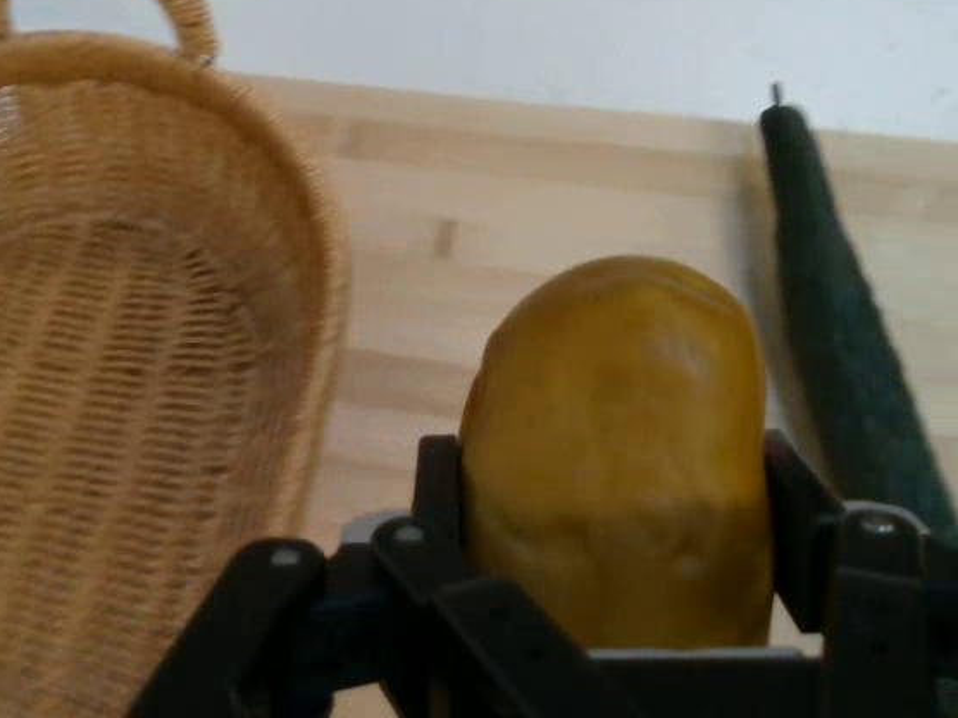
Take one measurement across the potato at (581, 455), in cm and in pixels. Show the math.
True span: about 4.7 cm
Edges: (461, 461), (763, 448)
Span in the image = sqrt((763 - 461)^2 + (461 - 448)^2) = 302 px
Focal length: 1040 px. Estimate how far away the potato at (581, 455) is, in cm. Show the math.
Distance = focal length * true span / span in the image = 1040 * 4.7 / 302 = 16.2 cm
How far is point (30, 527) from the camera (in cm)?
40.2
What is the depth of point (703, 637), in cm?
15.2
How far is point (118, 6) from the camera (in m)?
0.551
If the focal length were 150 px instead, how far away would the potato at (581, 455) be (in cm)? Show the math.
Distance = focal length * true span / span in the image = 150 * 4.7 / 302 = 2.3 cm
